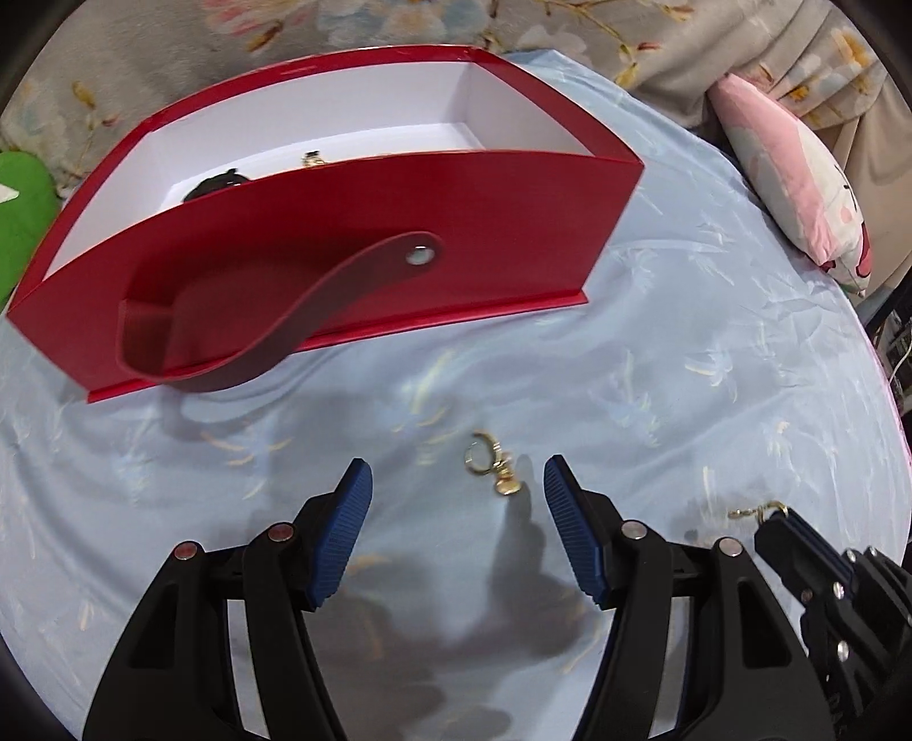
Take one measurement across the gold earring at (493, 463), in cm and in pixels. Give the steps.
Actual size ~ 2.8 cm
Edge pixels: (470, 445), (522, 485)
Size in the image = sqrt((522 - 470)**2 + (485 - 445)**2) = 66 px
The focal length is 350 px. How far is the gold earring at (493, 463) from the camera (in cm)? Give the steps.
Depth = focal length * actual size / size in the image = 350 * 2.8 / 66 = 14.8 cm
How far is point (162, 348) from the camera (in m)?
0.108
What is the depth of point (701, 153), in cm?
33.9
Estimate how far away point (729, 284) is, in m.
0.227
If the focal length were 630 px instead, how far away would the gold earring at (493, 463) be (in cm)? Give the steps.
Depth = focal length * actual size / size in the image = 630 * 2.8 / 66 = 26.7 cm
